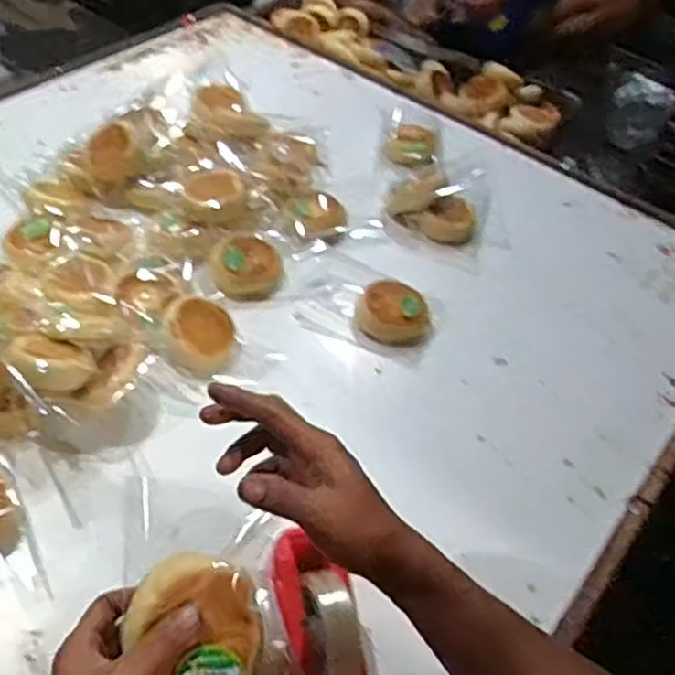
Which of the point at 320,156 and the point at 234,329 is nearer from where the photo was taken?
the point at 234,329

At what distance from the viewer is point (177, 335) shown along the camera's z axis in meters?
0.84

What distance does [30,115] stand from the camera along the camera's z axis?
1.23 m

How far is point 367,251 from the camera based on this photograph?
1.04 m

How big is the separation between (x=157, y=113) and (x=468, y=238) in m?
0.56

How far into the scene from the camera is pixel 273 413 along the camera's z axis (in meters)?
0.46

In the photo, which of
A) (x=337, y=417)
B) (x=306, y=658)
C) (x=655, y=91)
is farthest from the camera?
(x=655, y=91)

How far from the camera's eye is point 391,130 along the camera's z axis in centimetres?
126.8

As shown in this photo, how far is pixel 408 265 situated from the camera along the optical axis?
1.03 m

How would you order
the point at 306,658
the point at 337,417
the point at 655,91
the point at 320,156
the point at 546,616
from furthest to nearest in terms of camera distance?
the point at 655,91 > the point at 320,156 > the point at 337,417 > the point at 546,616 > the point at 306,658

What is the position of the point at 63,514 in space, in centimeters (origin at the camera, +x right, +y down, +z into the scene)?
(-27.8, 18.0, 70.5)

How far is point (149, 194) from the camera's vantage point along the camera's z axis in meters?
1.03

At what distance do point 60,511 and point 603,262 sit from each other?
0.87 m

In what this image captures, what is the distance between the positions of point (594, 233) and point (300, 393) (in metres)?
0.59

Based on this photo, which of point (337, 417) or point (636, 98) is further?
point (636, 98)

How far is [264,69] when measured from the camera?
137.5 cm

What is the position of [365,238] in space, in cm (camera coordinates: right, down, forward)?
(3.9, -14.5, 106.4)

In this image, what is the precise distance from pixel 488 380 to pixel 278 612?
0.45 m

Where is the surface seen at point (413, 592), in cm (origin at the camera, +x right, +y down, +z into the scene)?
(4.7, 15.9, 45.1)

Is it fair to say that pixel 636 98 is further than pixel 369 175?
Yes

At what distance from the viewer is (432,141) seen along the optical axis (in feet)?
4.01

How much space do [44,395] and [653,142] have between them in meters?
1.59

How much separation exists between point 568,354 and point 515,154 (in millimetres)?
467
